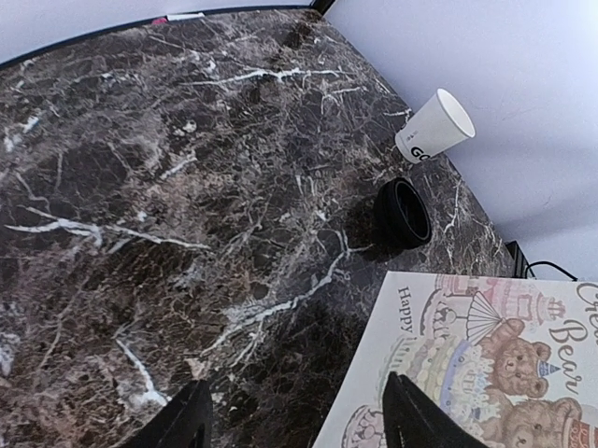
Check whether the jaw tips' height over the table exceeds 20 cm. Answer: No
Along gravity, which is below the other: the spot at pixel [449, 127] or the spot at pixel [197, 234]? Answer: The spot at pixel [197, 234]
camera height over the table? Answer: ~24.5 cm
